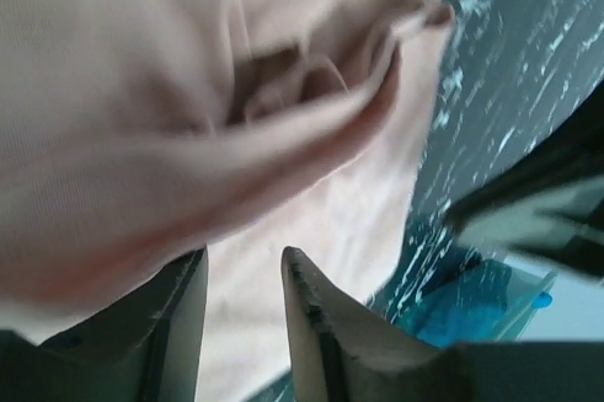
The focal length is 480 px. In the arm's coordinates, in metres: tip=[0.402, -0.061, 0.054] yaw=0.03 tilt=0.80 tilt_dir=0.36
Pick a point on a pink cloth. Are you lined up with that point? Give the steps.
Pink cloth: pixel (100, 78)
Spot straight below the gripper: (221, 237)
Offset right in the picture ≈ -0.022 m
Offset up in the picture ≈ 0.055 m
Picture right, in the arm's axes = (cos(yaw), sin(yaw)) = (cos(0.03), sin(0.03)) = (1.000, 0.030)
Picture up, in the arm's axes = (-sin(yaw), cos(yaw)) = (-0.030, 1.000)
Move = offset right * picture right + offset up * picture up = -0.022 * (1.000, 0.030) + 0.055 * (-0.030, 1.000) = (-0.024, 0.054) m
Target = tip + move = (0.402, -0.061) + (-0.024, 0.054) = (0.378, -0.007) m
Distance to move = sqrt((-0.024)^2 + 0.054^2) = 0.059 m
Lined up (within 0.02 m)? 0.059 >= 0.02, so no
